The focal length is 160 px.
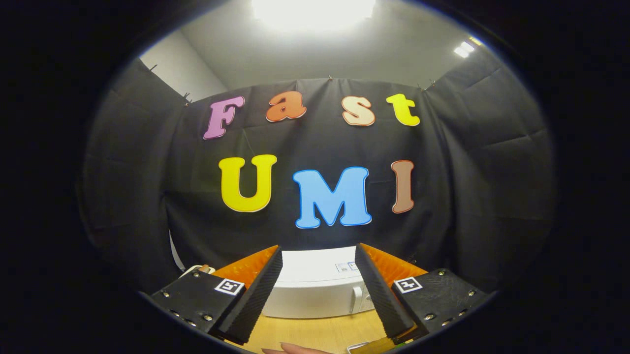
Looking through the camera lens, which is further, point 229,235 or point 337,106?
point 337,106

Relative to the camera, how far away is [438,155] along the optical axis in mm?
719

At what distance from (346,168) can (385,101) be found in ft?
1.84

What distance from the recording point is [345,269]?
17.50 inches

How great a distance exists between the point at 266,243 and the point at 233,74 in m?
2.45

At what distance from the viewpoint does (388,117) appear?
76.9 cm

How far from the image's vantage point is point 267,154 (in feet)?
2.39

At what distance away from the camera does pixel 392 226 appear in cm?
70.8

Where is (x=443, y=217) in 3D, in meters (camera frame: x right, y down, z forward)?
(0.676, 0.214, 0.673)

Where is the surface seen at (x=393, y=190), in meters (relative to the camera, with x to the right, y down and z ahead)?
(0.354, 0.036, 0.716)

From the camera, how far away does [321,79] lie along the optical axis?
0.82 meters

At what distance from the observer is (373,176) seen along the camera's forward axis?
71.6 cm

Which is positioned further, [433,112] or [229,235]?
[433,112]

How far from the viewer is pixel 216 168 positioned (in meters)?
0.71

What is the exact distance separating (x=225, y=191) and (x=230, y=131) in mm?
378

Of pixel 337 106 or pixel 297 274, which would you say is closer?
pixel 297 274

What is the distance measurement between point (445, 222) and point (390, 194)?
405mm
